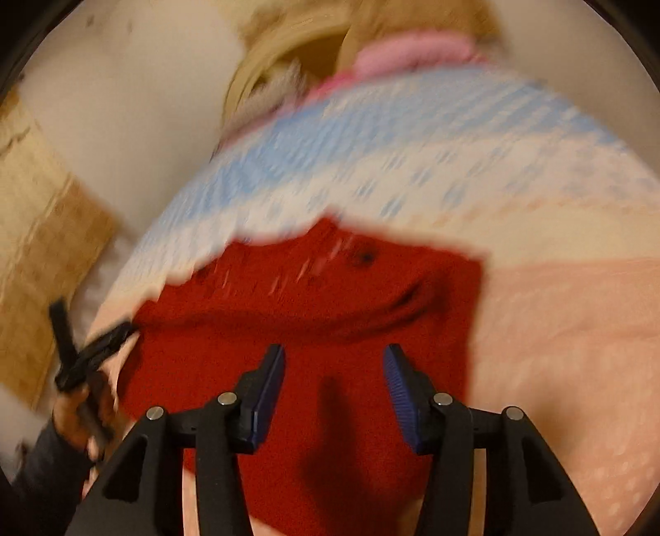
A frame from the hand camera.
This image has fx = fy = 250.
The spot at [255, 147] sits 76.3 centimeters from the camera.
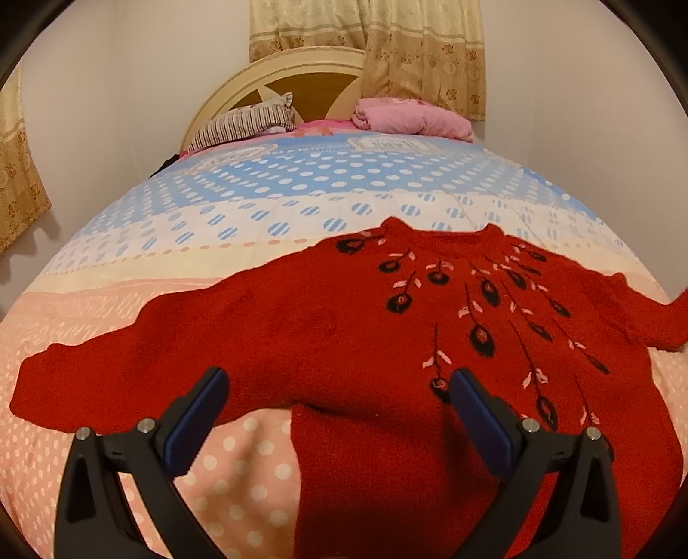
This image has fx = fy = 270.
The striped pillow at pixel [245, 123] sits 113.1 centimeters from the camera.
